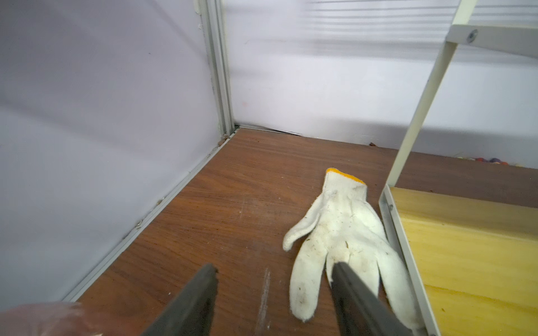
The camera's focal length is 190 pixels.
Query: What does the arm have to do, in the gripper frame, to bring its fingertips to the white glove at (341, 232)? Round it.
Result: The TCP reaches the white glove at (341, 232) after a tool-frame translation of 3 in right, 3 in down and 4 in forward.
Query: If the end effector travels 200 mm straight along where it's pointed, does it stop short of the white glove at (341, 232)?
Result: no
